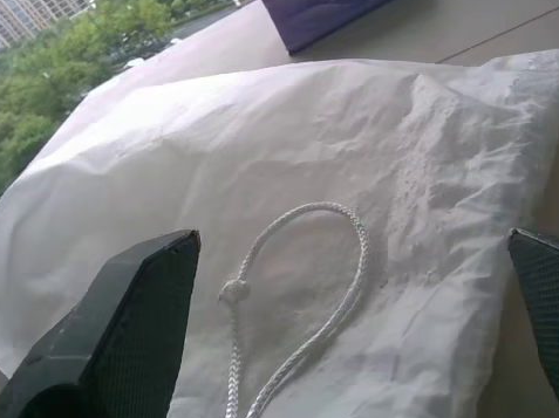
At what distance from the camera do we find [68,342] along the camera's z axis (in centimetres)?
6.3

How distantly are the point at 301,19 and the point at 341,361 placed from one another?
0.997 ft

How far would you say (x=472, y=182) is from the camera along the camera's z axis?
13.3 centimetres

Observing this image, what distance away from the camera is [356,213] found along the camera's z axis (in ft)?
0.501

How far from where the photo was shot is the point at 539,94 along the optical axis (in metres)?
0.157

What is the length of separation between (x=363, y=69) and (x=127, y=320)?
6.63 inches

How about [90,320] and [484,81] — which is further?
[484,81]

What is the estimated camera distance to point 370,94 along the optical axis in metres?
0.193

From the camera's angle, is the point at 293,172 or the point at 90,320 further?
the point at 293,172

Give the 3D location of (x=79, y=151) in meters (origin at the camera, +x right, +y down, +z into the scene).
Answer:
(-0.100, -0.029, 0.238)

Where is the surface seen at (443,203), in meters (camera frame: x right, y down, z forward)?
(0.048, -0.002, 0.134)

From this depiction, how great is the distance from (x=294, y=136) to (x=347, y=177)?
39 millimetres

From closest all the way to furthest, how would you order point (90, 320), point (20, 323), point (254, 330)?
point (90, 320) < point (254, 330) < point (20, 323)

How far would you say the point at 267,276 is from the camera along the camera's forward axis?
15.7 cm

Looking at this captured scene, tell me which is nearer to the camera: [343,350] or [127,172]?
[343,350]

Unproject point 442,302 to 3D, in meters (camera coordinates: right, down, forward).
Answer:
(0.040, 0.023, 0.111)

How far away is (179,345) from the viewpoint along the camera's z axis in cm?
8.9

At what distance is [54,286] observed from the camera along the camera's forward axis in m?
0.204

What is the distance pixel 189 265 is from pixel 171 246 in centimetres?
1.1

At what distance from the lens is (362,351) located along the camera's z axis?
114 millimetres

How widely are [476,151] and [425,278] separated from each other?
0.161 feet

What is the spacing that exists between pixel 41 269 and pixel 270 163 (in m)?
0.117

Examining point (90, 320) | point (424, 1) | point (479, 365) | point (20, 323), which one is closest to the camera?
point (90, 320)
